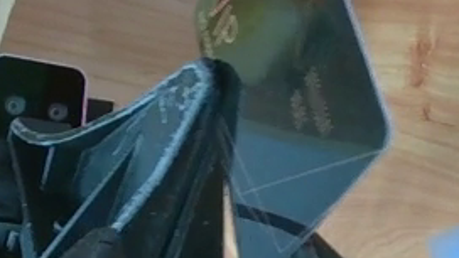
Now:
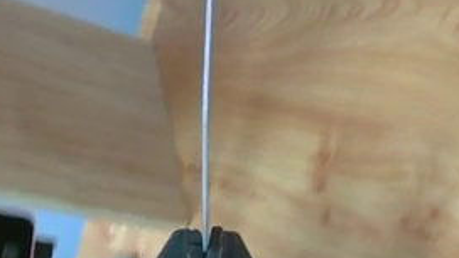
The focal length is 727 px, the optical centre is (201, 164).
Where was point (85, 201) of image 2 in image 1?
hidden
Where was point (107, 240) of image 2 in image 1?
hidden
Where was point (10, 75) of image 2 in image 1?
out of view
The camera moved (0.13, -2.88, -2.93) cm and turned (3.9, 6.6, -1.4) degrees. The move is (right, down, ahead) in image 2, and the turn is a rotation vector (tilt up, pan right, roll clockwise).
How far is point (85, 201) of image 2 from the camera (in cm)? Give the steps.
Match in image 1: hidden, so can't triangulate
Depth by eye ≈ 51.2 cm
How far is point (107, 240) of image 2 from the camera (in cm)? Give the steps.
Match in image 1: hidden, so can't triangulate
Depth by eye ≈ 66.7 cm
